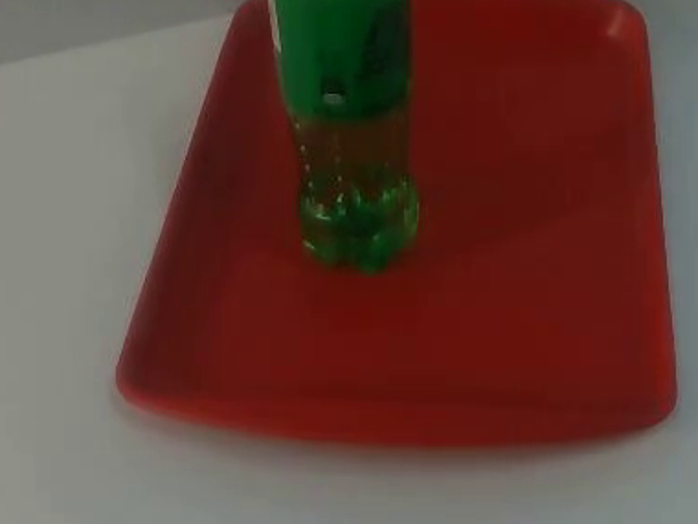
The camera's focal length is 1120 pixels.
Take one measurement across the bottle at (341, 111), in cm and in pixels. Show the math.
Physical size ≈ 5.3 cm
Edges: (289, 114), (406, 109)
Size in the image = √((406 − 289)² + (114 − 109)²) = 117 px
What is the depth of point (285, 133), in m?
0.645
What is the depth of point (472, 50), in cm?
69.5
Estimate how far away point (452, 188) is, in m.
0.615
